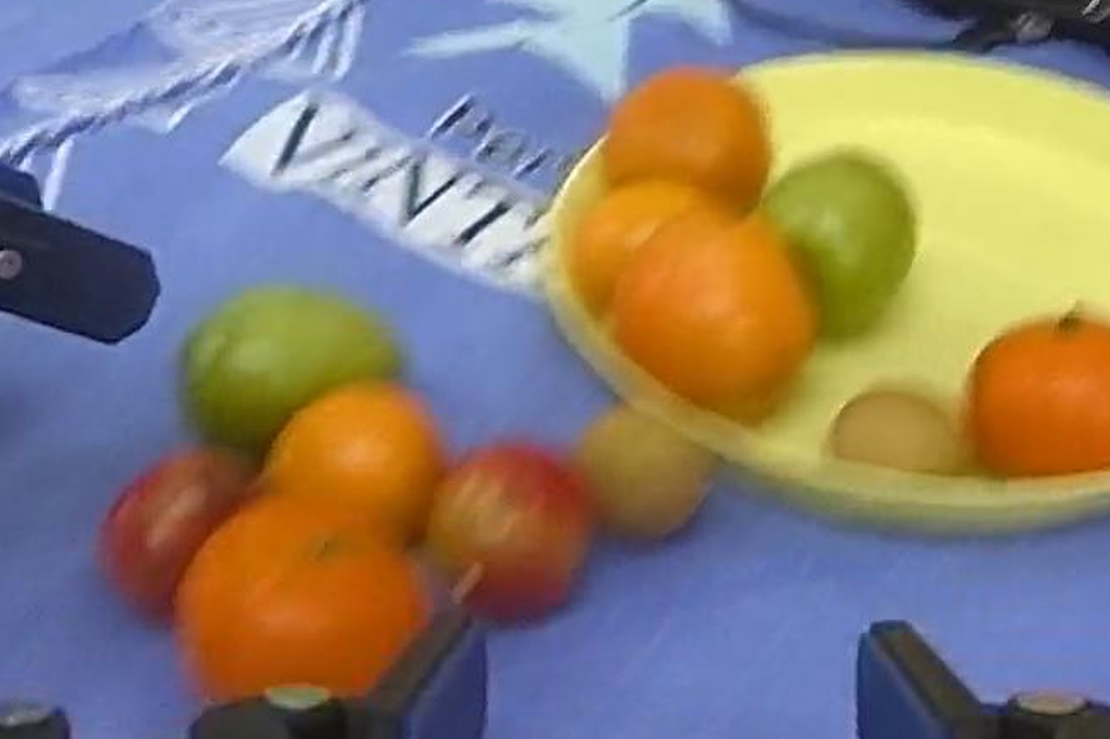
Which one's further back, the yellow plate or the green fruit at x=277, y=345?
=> yellow plate
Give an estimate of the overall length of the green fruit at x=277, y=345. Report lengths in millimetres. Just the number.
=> 42
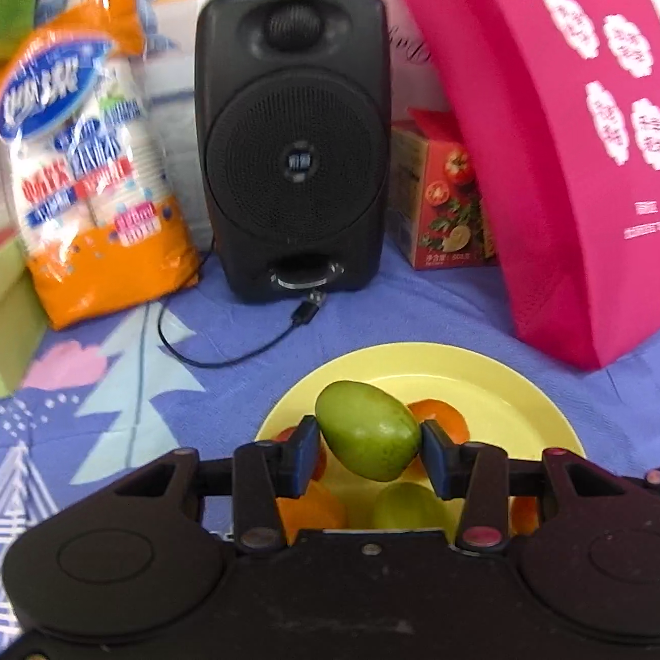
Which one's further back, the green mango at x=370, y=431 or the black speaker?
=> black speaker
